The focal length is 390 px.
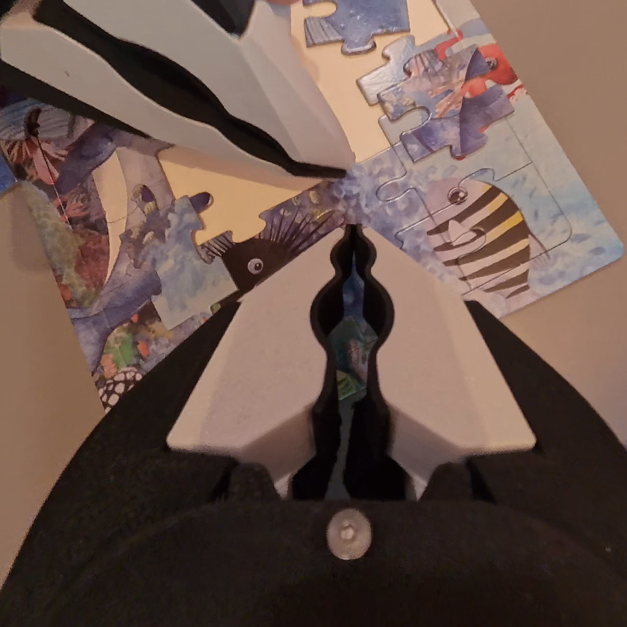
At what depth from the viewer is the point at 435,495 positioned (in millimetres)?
59

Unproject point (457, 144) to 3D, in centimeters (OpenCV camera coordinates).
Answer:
(6.1, -7.0, 14.7)

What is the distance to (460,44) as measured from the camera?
0.148m

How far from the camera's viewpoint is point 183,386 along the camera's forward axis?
7.9 cm

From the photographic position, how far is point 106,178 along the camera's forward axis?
0.179 m

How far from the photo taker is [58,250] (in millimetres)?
183

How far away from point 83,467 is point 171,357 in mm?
23

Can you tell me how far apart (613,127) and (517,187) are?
0.152 feet

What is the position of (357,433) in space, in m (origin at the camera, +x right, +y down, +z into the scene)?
(0.019, 0.046, 0.158)

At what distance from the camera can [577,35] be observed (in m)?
0.139

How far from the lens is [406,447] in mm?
73

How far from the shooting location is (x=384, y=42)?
0.507ft

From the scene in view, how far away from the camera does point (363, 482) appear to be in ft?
0.516

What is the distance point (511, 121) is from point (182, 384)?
15.6 centimetres

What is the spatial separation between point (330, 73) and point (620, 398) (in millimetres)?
176

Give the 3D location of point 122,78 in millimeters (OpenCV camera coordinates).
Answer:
(-51, -65, 104)
